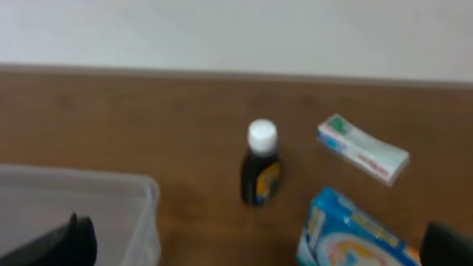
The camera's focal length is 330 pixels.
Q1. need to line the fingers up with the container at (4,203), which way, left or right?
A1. Left.

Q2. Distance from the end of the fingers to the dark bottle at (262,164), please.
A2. ~27.0 cm.

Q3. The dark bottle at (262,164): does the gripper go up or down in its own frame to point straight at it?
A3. Down.

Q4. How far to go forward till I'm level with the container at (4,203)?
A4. ~20.2 cm.

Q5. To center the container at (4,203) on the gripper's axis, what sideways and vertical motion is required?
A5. 26.7 cm to the left; 14.6 cm down.

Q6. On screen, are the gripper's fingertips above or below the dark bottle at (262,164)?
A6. Below.

